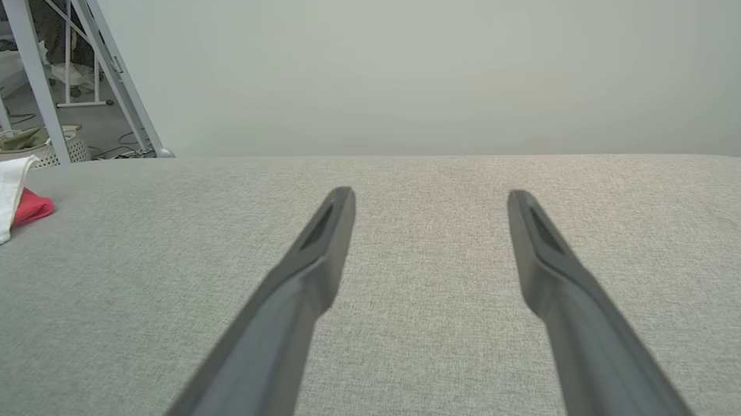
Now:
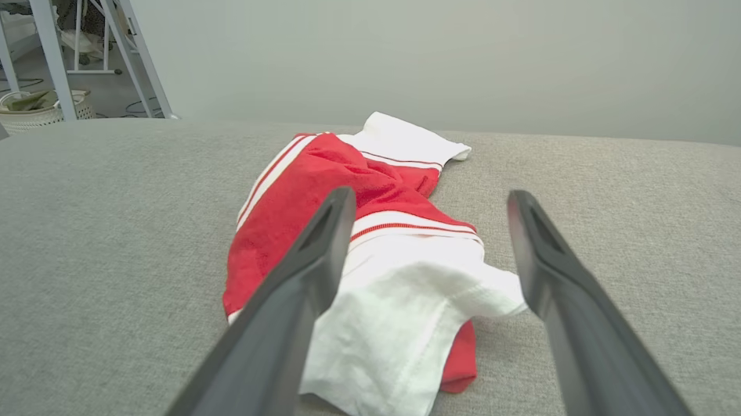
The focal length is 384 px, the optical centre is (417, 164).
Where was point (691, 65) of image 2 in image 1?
[673, 75]
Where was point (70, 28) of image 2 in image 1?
[60, 62]
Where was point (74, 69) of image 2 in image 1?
[65, 102]
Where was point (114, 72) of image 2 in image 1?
[106, 103]
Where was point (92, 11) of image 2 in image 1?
[80, 42]
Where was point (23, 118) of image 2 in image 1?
[15, 157]
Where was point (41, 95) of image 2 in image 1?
[32, 133]
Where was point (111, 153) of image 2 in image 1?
[99, 201]
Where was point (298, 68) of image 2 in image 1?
[285, 97]
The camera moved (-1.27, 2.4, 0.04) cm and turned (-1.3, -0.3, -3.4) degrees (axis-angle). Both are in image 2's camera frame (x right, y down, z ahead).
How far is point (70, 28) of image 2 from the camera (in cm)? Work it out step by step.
Same point in image 1: (60, 62)
Lens distortion: too large to triangulate
Estimated depth ~ 211.7 cm
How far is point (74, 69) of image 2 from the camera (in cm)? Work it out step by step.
Same point in image 1: (65, 102)
Lens distortion: too large to triangulate
Estimated depth ~ 211.5 cm
